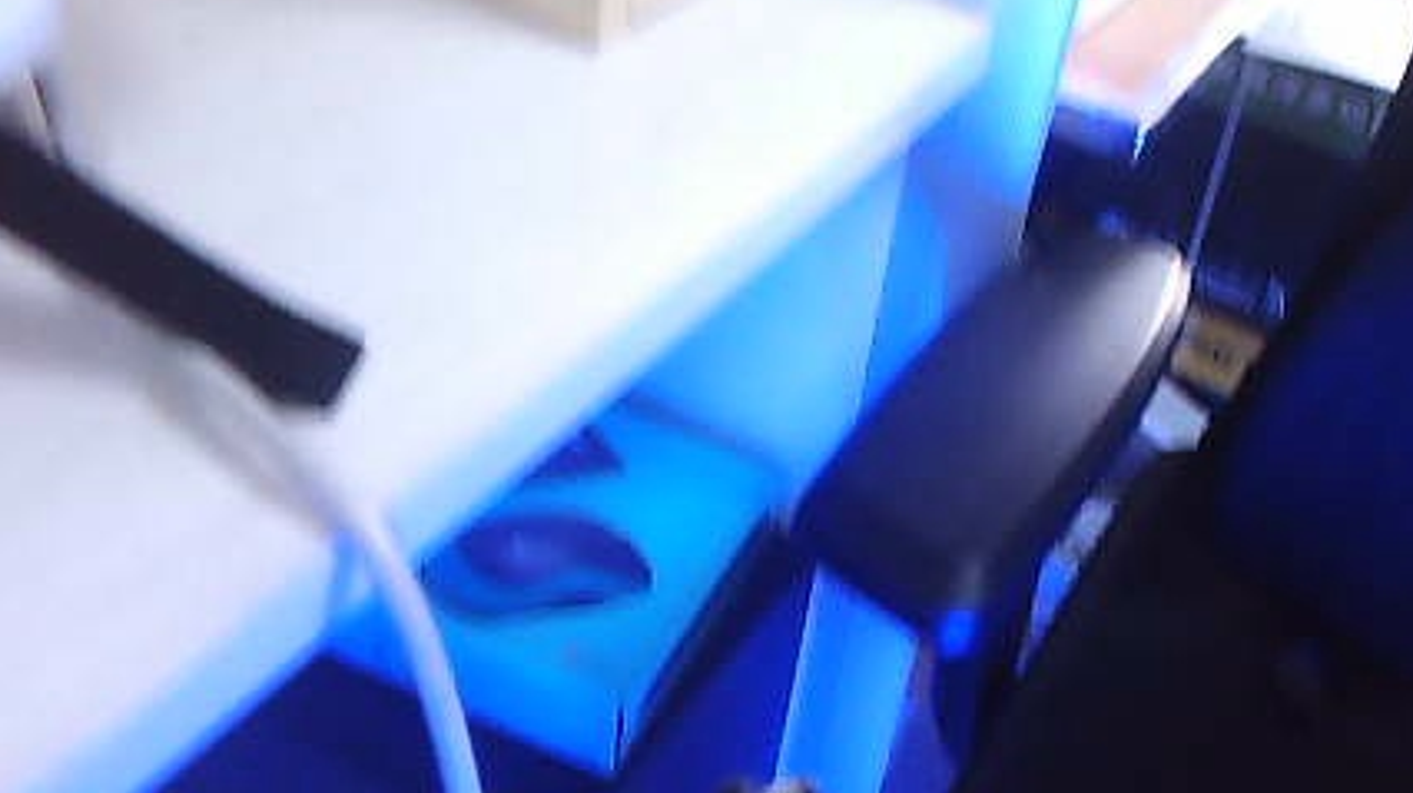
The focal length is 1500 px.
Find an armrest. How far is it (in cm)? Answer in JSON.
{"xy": [937, 512], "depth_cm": 48.1}
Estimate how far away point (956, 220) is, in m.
0.627
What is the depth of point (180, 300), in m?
0.332
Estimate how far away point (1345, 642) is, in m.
0.714
